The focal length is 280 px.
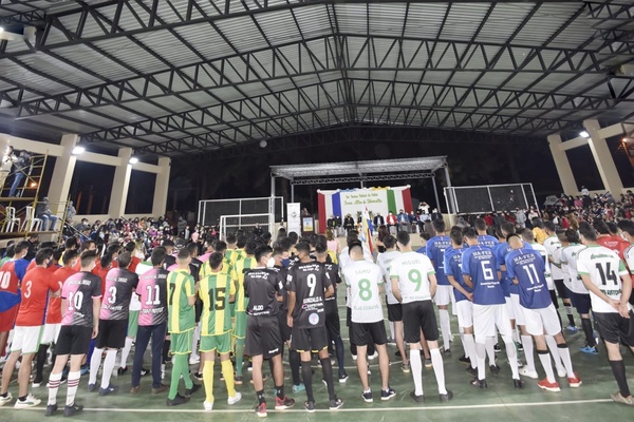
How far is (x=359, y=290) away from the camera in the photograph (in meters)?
3.55

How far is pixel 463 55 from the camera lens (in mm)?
11078

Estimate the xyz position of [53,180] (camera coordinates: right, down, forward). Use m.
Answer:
(-13.53, -1.55, 14.45)

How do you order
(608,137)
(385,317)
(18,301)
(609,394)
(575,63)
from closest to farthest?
(609,394) < (18,301) < (385,317) < (575,63) < (608,137)

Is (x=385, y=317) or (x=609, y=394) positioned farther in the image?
(x=385, y=317)

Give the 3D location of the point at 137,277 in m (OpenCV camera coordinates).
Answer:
(-2.62, 0.98, 4.12)

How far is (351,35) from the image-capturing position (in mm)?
11477

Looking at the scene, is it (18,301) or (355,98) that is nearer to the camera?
(18,301)

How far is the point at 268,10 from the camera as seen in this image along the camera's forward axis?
7.50 m

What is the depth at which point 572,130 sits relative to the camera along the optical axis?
58.7 feet

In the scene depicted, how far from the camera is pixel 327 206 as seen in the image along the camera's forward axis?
1842 centimetres

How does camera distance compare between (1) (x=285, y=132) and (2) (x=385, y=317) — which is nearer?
(2) (x=385, y=317)

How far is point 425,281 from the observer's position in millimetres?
3559

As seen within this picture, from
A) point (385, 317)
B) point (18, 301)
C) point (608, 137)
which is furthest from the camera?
point (608, 137)

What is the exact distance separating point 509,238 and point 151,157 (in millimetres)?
23111

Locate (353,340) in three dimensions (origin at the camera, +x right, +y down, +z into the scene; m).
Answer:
(0.46, 1.63, 3.55)

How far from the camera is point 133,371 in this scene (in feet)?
13.0

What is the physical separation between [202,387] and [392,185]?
62.8 ft

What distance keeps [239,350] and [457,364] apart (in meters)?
3.40

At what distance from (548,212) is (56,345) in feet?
74.3

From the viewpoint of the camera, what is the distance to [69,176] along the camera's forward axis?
48.2ft

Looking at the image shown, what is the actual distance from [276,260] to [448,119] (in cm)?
1905

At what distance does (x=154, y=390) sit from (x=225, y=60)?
11983 mm
